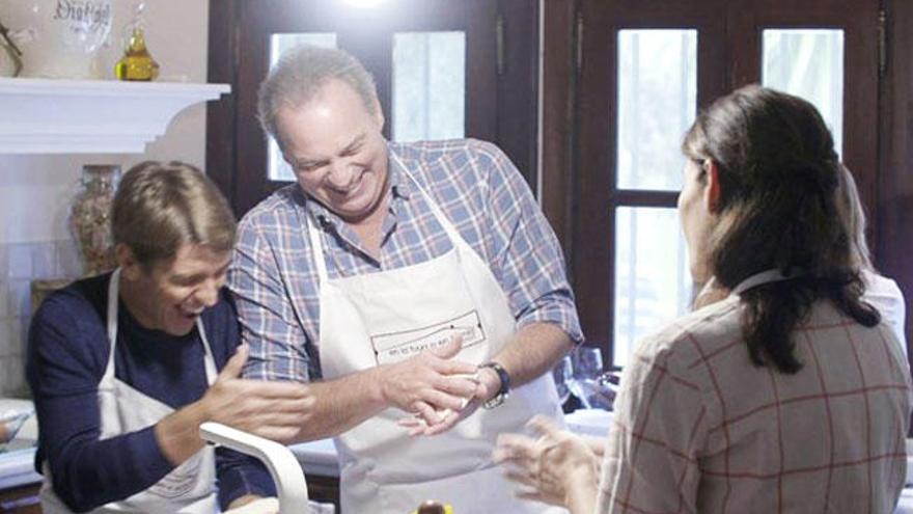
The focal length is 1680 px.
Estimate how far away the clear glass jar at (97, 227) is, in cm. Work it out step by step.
Edges: (97, 164), (89, 276)
Physical size ≈ 28.7 cm
Size in pixels = √((97 − 89)² + (276 − 164)²) = 112 px
Distance = focal length × physical size / size in pixels = 1680 × 28.7 / 112 = 430.5 cm
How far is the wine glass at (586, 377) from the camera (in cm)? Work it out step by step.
Edges: (589, 346), (584, 407)
Physical size ≈ 14.7 cm
Size in pixels = √((589 − 584)² + (407 − 346)²) = 61 px
Distance = focal length × physical size / size in pixels = 1680 × 14.7 / 61 = 404.9 cm
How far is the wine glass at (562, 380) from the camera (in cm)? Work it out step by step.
Edges: (562, 359), (565, 404)
Physical size ≈ 10.4 cm
Size in pixels = √((565 − 562)² + (404 − 359)²) = 45 px
Distance = focal length × physical size / size in pixels = 1680 × 10.4 / 45 = 388.3 cm
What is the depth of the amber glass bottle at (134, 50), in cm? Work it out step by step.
Edges: (137, 26), (137, 81)
Physical size ≈ 13.8 cm
Size in pixels = 81 − 26 = 55 px
Distance = focal length × physical size / size in pixels = 1680 × 13.8 / 55 = 421.5 cm
